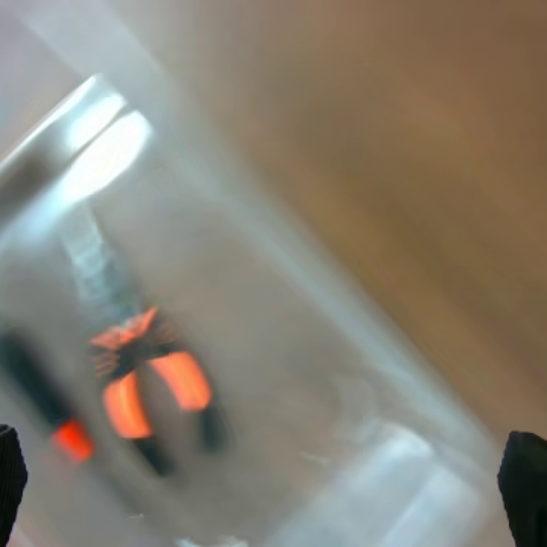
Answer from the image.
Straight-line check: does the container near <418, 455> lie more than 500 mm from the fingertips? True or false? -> false
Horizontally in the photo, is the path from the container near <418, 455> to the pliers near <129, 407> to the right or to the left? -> left
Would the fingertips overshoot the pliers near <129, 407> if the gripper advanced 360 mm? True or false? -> true
